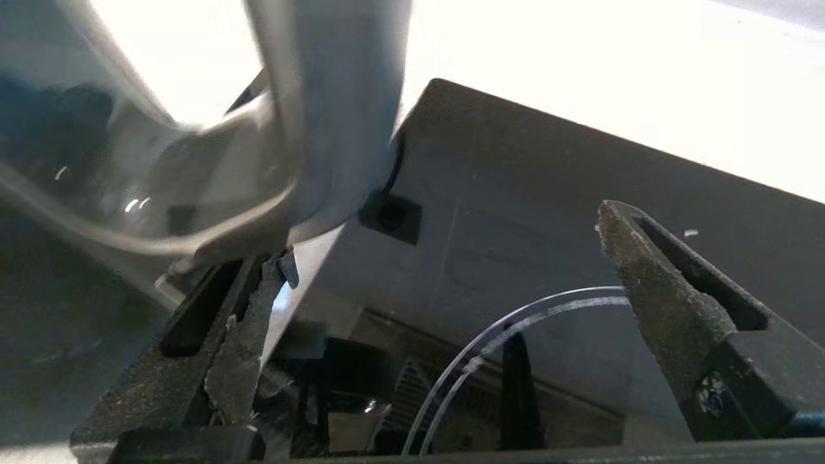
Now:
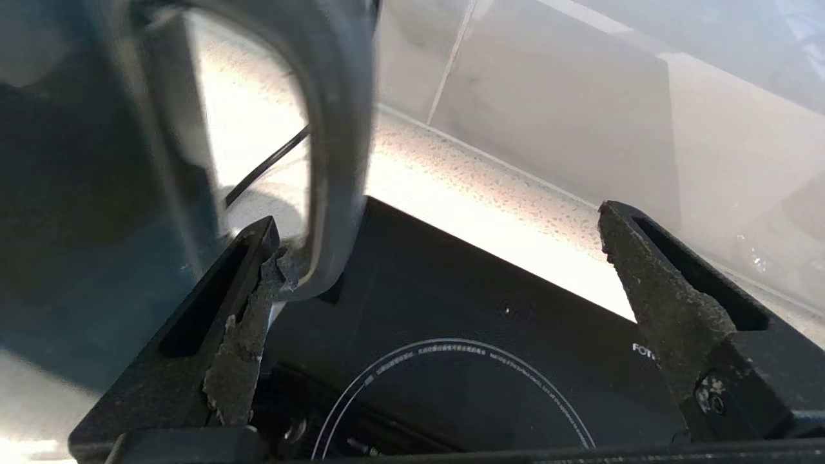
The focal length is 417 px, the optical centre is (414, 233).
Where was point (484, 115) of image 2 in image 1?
out of view
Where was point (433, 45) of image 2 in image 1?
out of view
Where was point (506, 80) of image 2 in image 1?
out of view
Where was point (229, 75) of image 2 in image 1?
out of view
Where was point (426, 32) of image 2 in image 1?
out of view
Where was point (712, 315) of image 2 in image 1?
on the gripper
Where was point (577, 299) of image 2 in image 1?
out of view
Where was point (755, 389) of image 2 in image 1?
on the gripper
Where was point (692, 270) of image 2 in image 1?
on the gripper
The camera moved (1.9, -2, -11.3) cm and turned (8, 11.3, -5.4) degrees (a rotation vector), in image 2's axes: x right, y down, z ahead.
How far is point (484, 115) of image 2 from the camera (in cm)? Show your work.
In image 1: out of view, so can't triangulate
Depth ~ 32.5 cm
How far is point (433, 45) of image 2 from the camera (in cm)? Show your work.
In image 1: out of view, so can't triangulate
Depth ~ 30.6 cm
